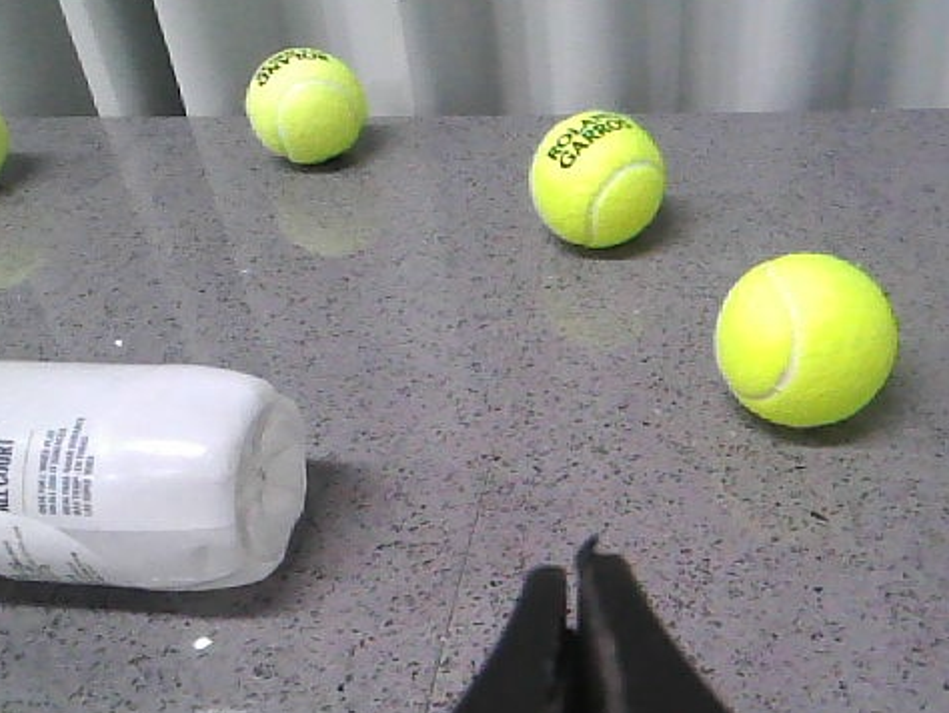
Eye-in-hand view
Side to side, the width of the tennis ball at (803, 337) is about 6.6 cm.
